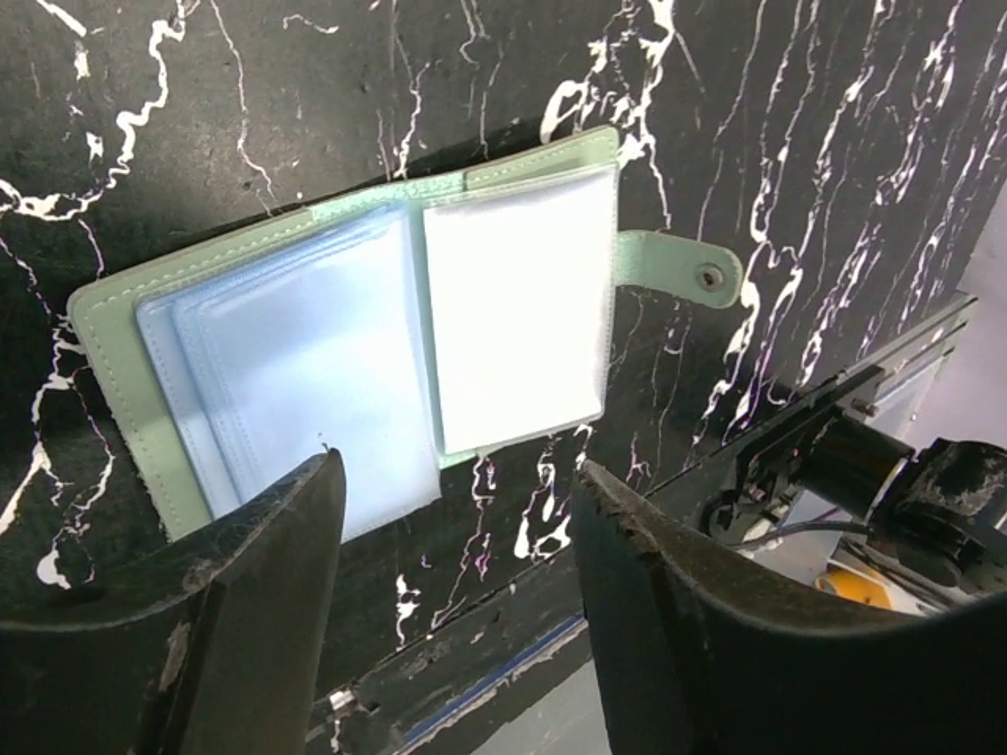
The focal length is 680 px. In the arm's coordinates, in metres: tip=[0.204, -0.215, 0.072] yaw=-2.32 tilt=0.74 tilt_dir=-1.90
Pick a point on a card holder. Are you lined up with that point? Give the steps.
Card holder: pixel (280, 346)
Where the gripper would land, going straight down: (332, 367)
Error right in the image ≈ -0.014 m
Error up in the image ≈ 0.012 m
Image right, in the arm's axes = (cos(yaw), sin(yaw)) = (cos(-2.32), sin(-2.32)) = (-0.681, -0.732)
Image up, in the arm's axes = (-sin(yaw), cos(yaw)) = (0.732, -0.681)
Move = error right × image right + error up × image up = -0.014 × (-0.681, -0.732) + 0.012 × (0.732, -0.681) = (0.018, 0.002) m
Target = tip + move = (0.204, -0.215) + (0.018, 0.002) = (0.222, -0.213) m
Distance to move = √(0.018² + 0.002²) = 0.018 m
Lined up (within 0.02 m)? 0.018 < 0.02, so yes
